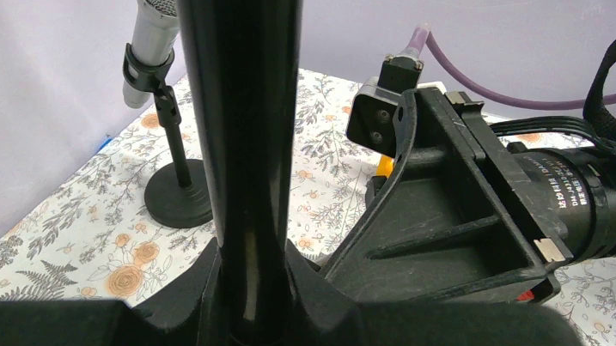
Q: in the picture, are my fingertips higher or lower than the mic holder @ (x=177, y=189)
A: lower
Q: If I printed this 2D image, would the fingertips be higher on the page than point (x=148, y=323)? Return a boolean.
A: true
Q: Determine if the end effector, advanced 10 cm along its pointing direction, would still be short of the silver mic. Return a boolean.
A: true
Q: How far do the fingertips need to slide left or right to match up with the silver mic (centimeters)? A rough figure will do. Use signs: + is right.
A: -7
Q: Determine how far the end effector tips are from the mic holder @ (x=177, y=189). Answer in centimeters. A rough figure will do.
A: 35
